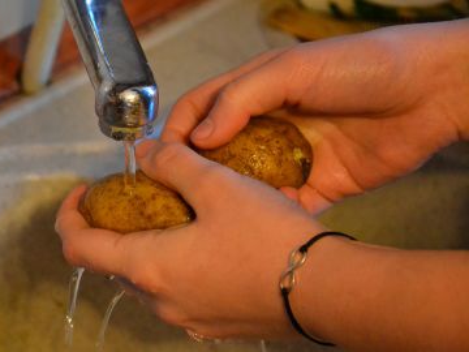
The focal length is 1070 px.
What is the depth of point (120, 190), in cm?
68.5
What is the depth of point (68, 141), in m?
0.830
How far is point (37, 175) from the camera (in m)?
0.813
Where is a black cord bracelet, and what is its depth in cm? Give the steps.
Position in the image: (291, 279)
Edges: (293, 327), (313, 236)
Size in pixels = sqrt((313 - 293)**2 + (327 - 236)**2) = 93 px
True size ~ 5.3 cm
Depth = focal length * true size / size in pixels = 1070 * 5.3 / 93 = 61.0 cm
